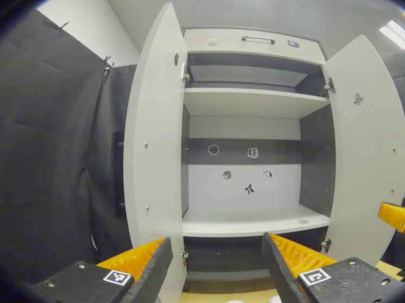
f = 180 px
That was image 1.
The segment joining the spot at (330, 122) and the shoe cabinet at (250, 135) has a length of 327 millimetres.
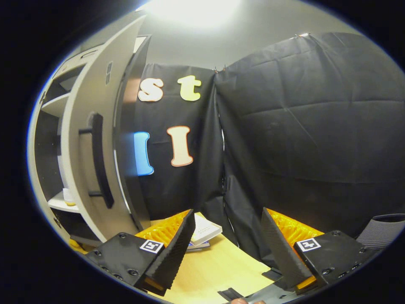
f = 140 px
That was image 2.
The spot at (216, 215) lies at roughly 930 millimetres from the camera.
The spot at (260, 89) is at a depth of 620 millimetres.
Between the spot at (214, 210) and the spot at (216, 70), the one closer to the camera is the spot at (214, 210).
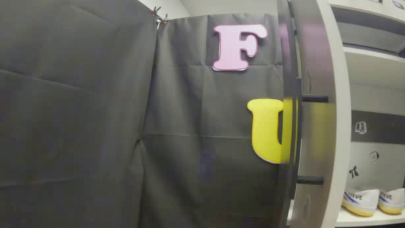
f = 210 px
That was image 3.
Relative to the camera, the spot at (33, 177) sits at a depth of 493 millimetres.
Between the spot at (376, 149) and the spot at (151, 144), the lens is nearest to the spot at (376, 149).
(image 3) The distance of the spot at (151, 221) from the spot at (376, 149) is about 1132 millimetres.
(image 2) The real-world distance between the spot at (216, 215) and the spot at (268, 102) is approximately 951 millimetres.
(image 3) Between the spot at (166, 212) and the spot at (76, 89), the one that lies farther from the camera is the spot at (166, 212).
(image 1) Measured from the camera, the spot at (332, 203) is 409 millimetres away.
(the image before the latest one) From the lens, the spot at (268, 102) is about 588 millimetres away.
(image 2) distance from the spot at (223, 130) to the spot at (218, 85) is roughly 454 millimetres
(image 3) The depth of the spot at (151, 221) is 929 millimetres.
